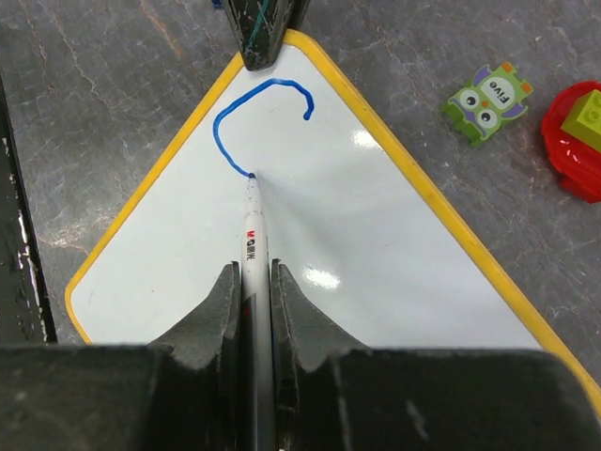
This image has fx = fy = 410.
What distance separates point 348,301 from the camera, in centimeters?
19.1 centimeters, roughly.

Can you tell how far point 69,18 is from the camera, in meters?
Maybe 0.364 meters.

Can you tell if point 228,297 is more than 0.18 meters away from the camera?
no

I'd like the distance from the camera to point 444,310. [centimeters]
It's about 17.3 centimeters away.

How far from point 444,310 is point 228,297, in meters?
About 0.104 meters, straight-line.

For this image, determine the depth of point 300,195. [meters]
That's 0.187 meters.

